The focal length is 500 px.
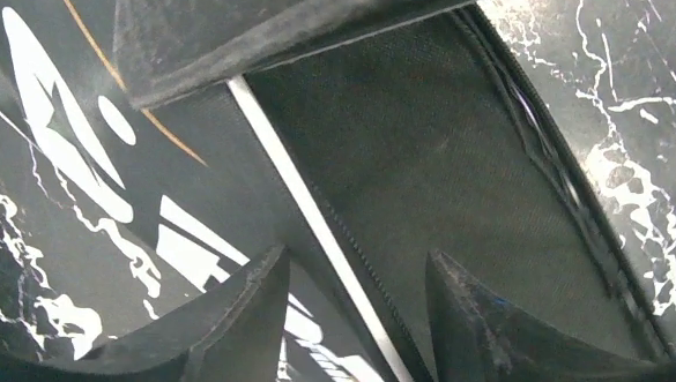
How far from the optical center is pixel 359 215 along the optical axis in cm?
25.5

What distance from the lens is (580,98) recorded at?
26.2 cm

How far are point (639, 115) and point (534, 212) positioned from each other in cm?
7.8

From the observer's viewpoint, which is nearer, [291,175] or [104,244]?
[291,175]

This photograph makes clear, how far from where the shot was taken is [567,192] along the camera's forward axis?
0.261 m

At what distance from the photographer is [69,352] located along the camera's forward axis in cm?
29.6

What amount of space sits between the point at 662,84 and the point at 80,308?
346 millimetres

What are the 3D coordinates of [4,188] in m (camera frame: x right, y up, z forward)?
(-0.188, 0.001, 0.290)

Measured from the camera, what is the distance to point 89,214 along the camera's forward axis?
0.288 m

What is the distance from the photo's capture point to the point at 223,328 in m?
0.087

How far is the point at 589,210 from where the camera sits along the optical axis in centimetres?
26.3

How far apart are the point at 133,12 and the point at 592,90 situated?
0.240 m

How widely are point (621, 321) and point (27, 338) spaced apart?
34.0cm

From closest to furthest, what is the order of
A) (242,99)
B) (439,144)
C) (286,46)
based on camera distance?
1. (286,46)
2. (242,99)
3. (439,144)

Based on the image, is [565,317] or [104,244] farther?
[104,244]

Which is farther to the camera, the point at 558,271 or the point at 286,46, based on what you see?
the point at 558,271

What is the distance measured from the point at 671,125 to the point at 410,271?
161mm

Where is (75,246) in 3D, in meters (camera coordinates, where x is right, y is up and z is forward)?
(-0.148, -0.032, 0.290)

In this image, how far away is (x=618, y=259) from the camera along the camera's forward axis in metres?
0.266

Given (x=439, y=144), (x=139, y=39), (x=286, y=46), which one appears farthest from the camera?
(x=439, y=144)

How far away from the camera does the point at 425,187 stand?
255 millimetres

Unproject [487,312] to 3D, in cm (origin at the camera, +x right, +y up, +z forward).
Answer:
(2.8, -2.3, 9.3)

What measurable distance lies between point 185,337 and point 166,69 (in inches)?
1.94
